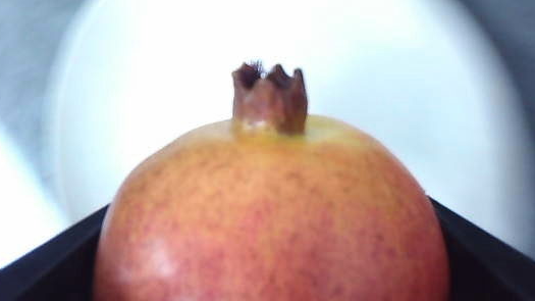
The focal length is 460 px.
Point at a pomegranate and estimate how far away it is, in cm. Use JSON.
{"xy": [274, 230], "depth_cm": 7.5}
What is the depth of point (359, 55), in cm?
19.3
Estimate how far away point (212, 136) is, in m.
0.092
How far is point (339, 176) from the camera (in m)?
0.083
